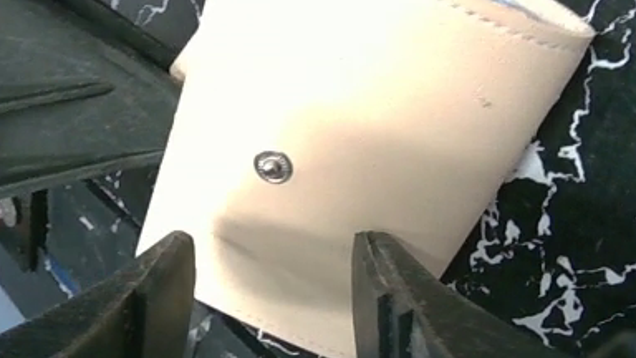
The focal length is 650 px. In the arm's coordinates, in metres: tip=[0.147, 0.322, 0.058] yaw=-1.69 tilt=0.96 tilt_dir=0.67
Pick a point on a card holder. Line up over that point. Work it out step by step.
Card holder: pixel (366, 80)
Spot straight below the gripper: (285, 237)
Gap right in the image ≈ 0.021 m
Gap up in the image ≈ 0.039 m
Image right, in the arm's axes = (cos(yaw), sin(yaw)) = (cos(-1.69), sin(-1.69)) = (-0.119, -0.993)
Image up, in the arm's axes = (-sin(yaw), cos(yaw)) = (0.993, -0.119)
Move = gap right × image right + gap up × image up = 0.021 × (-0.119, -0.993) + 0.039 × (0.993, -0.119) = (0.036, -0.025) m
New position = tip + move = (0.147, 0.322) + (0.036, -0.025) = (0.183, 0.297) m
Length of the move = √(0.036² + (-0.025)²) = 0.044 m
Lined up already (within 0.02 m)? 0.044 ≥ 0.02, so no
